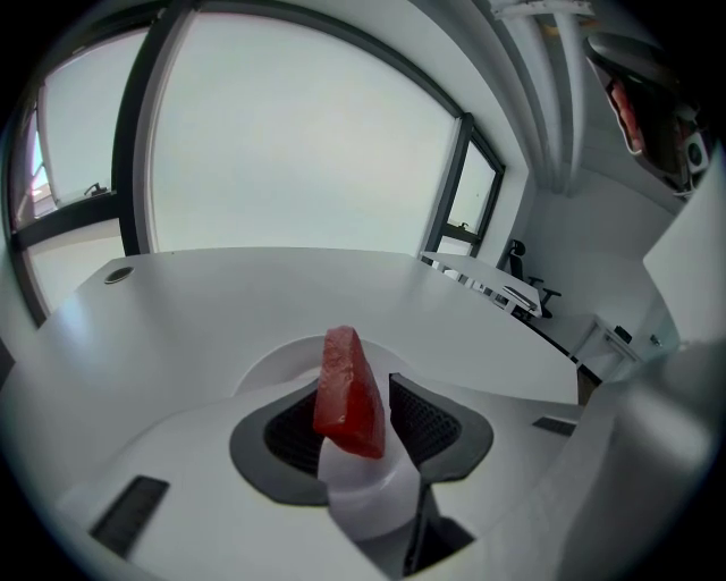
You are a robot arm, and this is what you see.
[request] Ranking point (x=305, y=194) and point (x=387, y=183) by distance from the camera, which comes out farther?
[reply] point (x=387, y=183)
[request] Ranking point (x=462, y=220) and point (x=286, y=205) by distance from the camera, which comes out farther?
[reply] point (x=462, y=220)
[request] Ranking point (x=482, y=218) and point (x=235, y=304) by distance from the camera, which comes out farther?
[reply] point (x=482, y=218)
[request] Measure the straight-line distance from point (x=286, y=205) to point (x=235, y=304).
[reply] ~638 millimetres
